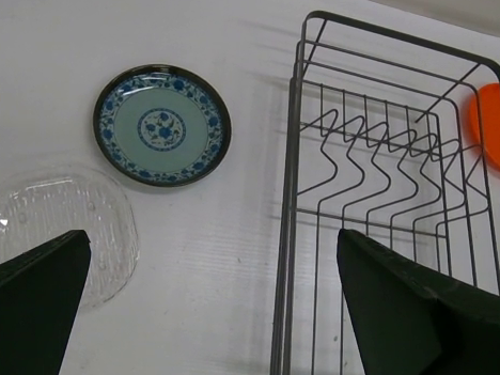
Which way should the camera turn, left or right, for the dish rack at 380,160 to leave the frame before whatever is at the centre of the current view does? left
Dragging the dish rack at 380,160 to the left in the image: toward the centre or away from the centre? toward the centre
